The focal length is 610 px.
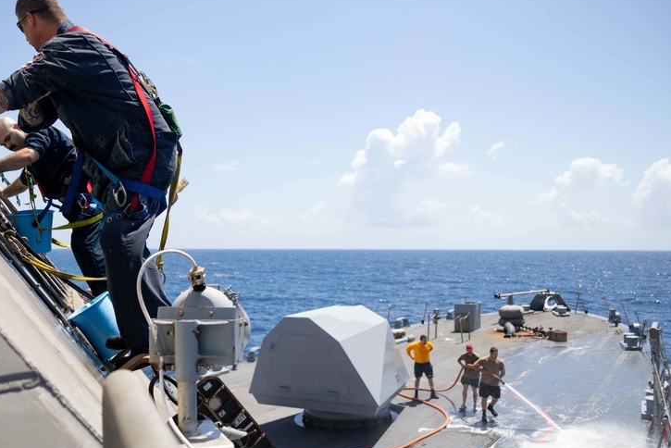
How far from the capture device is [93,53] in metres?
3.24

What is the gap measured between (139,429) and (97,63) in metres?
2.72

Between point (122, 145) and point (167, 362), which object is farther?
point (122, 145)

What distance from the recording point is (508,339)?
2578 centimetres

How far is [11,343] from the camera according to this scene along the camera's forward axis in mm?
1439

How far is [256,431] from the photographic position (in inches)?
247

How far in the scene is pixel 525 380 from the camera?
1816cm

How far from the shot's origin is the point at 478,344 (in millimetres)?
24549

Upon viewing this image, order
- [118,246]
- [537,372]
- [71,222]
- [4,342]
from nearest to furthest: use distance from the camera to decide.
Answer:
[4,342], [118,246], [71,222], [537,372]

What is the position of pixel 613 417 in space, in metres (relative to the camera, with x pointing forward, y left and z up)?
(14.08, -6.43, -4.50)

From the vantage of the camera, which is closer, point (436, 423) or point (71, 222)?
point (71, 222)

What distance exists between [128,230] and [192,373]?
1.25 metres

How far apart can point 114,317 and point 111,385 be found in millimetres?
2863

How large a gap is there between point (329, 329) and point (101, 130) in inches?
384

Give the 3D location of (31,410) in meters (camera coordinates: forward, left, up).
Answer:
(1.43, 0.73, -0.45)

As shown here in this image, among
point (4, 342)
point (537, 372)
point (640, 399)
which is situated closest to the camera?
point (4, 342)

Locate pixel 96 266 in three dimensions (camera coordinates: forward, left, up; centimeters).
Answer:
(497, 197, -35)

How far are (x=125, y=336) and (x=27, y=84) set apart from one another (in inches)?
56.3

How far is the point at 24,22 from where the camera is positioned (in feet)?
11.5

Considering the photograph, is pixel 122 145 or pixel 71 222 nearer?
pixel 122 145

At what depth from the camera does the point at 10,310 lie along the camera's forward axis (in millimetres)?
1747

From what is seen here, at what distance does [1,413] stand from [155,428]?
23.6 inches

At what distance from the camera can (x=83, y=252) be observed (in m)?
4.90
